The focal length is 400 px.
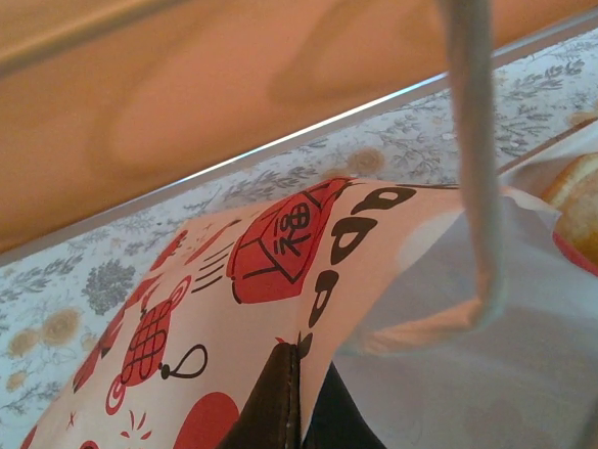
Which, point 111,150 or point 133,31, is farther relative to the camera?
point 111,150

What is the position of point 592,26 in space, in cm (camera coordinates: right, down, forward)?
(36.0, -24.4, 49.3)

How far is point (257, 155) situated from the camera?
48.3cm

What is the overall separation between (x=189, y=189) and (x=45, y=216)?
183 millimetres

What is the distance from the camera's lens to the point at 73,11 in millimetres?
337

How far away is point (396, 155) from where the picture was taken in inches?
17.06

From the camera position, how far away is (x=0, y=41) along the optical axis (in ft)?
1.096

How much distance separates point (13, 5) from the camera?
0.320 m

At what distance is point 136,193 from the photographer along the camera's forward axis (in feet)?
1.636

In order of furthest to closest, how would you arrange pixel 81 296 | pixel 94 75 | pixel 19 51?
pixel 81 296 → pixel 94 75 → pixel 19 51

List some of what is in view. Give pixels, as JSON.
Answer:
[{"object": "white cord handle", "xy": [471, 134]}]

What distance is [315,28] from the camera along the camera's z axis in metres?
0.423

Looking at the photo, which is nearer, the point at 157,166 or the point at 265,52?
the point at 265,52

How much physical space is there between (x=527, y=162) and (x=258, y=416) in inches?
15.64

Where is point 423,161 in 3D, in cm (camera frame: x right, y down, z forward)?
(13.1, -6.7, 42.1)

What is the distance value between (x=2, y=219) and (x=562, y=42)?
70.2 centimetres

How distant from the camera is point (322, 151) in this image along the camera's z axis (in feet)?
1.502

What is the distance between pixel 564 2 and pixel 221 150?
469mm
